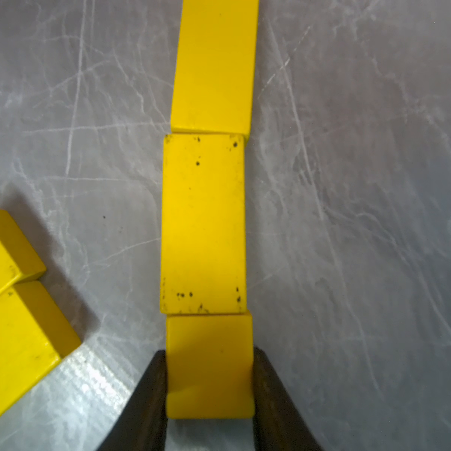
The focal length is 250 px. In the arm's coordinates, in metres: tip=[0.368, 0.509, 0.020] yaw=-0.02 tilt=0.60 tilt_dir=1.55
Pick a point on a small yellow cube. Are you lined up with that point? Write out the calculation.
Small yellow cube: pixel (209, 335)
Going straight down, the gripper lands at: (212, 364)
Gap right in the picture ≈ -0.001 m
Gap up in the picture ≈ 0.013 m
Picture right, in the arm's axes = (cos(yaw), sin(yaw)) = (cos(-0.02), sin(-0.02)) = (1.000, -0.020)
Picture up, in the arm's axes = (-sin(yaw), cos(yaw)) = (0.020, 1.000)
Move = gap right × picture right + gap up × picture up = -0.001 × (1.000, -0.020) + 0.013 × (0.020, 1.000) = (-0.001, 0.013) m
Target = tip + move = (0.368, 0.509) + (-0.001, 0.013) = (0.367, 0.522) m
Distance to move = √((-0.001)² + 0.013²) = 0.013 m
Lined up (within 0.02 m)? 0.013 < 0.02, so yes
